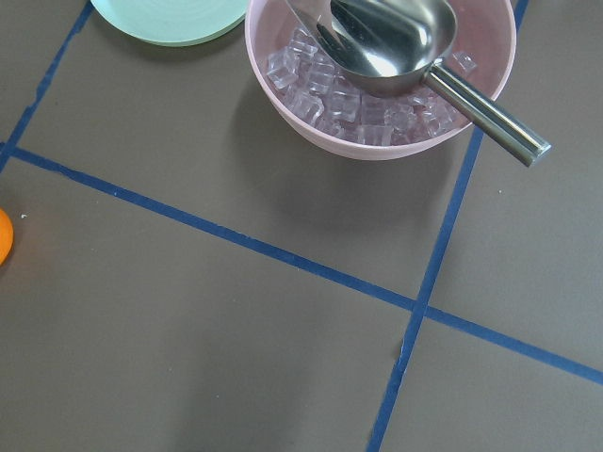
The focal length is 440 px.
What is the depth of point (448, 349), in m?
0.363
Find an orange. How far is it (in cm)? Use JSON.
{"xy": [7, 233], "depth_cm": 36.9}
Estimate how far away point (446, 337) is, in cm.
36.5
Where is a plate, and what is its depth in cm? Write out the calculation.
Location: (162, 23)
Edges: (110, 23), (238, 23)
Span in the image = 238 - 110 = 128 px
Actual span ≈ 12.2 cm
Distance = focal length · actual span / span in the image = 440 · 12.2 / 128 = 41.9 cm
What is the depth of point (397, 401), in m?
0.355
